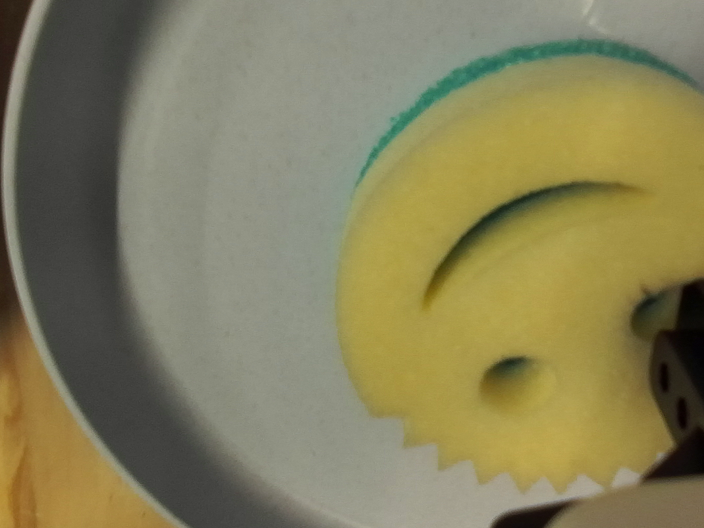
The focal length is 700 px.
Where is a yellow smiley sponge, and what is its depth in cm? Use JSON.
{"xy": [570, 187], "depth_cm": 14.1}
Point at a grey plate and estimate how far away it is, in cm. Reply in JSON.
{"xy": [206, 98], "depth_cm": 15.7}
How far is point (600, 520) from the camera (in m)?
0.075
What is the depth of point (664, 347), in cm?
14.3
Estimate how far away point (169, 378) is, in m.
0.194
